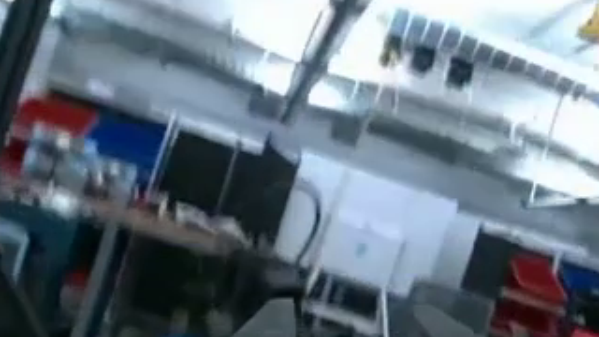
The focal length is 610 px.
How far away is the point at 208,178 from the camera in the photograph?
3.85m

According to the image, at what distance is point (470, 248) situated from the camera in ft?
16.68

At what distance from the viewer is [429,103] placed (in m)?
4.99

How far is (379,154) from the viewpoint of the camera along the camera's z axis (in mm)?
5136

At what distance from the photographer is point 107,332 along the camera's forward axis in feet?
10.22

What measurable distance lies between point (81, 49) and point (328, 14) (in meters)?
2.01

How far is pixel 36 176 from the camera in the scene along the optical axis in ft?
8.36

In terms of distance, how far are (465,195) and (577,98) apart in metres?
1.18

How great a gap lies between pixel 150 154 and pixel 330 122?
5.921 ft

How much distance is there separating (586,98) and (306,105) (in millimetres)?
2140

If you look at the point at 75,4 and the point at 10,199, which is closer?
the point at 10,199

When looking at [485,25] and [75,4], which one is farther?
[75,4]

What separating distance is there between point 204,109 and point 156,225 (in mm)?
2647

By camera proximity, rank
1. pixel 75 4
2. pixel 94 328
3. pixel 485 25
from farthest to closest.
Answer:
pixel 75 4 > pixel 485 25 > pixel 94 328

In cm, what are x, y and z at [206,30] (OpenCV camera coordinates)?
(-74.9, -109.7, 500.2)

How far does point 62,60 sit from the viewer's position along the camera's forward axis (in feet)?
15.88

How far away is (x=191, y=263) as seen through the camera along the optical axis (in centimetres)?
353.0

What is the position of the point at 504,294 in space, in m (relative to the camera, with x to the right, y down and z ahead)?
(1.477, 0.914, 4.312)

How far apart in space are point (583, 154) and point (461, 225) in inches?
44.03

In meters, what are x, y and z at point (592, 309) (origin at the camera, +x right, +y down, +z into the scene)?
(2.083, 1.006, 4.234)

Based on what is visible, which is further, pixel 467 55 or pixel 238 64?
pixel 238 64

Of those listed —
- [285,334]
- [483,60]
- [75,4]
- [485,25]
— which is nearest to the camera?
[285,334]

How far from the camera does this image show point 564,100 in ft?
15.21
